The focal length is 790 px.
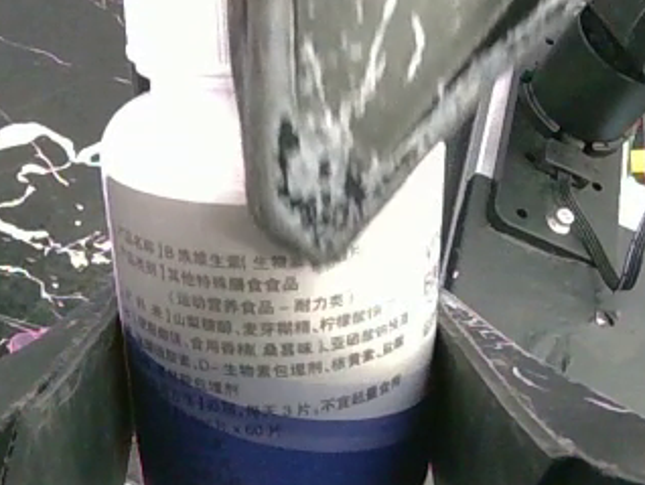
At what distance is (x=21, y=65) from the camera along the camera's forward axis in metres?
0.375

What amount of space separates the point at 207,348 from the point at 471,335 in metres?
0.040

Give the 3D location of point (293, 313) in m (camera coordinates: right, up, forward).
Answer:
(-0.004, -0.009, 0.101)

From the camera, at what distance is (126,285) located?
0.111m

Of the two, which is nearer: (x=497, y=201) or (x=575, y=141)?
(x=497, y=201)

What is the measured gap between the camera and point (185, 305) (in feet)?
0.339

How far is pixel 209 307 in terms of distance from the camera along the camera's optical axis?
0.334 ft

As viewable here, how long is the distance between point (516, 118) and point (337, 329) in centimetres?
36.5

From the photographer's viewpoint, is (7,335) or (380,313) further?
(7,335)

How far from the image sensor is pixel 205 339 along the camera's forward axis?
4.11 inches

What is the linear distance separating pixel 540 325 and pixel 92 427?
309mm

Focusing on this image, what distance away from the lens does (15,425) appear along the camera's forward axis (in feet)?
0.268

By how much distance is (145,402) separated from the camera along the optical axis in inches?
4.69

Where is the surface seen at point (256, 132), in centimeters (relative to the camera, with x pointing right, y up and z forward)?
(-0.7, 1.1, 8.0)

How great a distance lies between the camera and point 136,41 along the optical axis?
99 millimetres

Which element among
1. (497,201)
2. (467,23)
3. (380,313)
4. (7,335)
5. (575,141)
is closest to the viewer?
(467,23)

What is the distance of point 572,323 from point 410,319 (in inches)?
11.90
